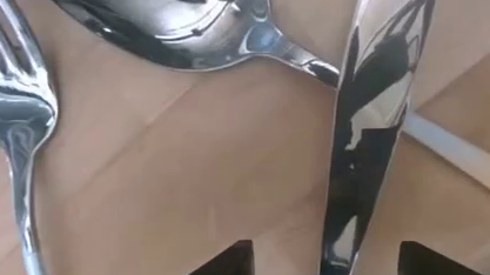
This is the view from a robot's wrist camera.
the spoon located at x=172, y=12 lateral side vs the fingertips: Left
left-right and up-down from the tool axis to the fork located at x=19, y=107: Left 3.6 inches, up 1.5 inches
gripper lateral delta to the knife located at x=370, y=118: Right 0.4 inches
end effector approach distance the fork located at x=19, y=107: 0.6 inches
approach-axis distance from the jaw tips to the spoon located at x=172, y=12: 0.4 inches
